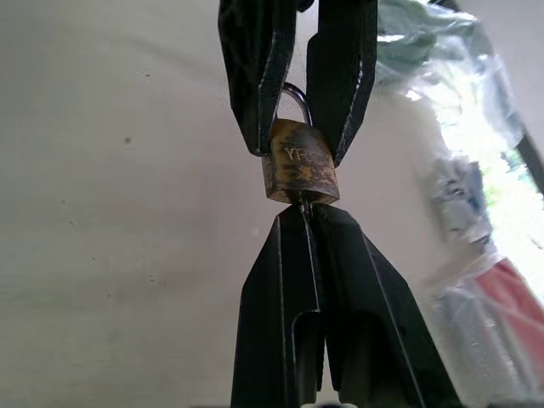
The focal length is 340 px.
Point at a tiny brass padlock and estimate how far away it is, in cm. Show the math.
Position in the image: (299, 172)
Opposite edges: (263, 161), (332, 161)
Size in the image = 332 − 263 = 69 px
True size ≈ 2.0 cm
Distance from the camera = focal length × true size / size in the image = 340 × 2.0 / 69 = 9.9 cm
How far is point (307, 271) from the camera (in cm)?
6.6
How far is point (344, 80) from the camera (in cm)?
10.2
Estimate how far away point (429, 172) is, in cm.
41.4
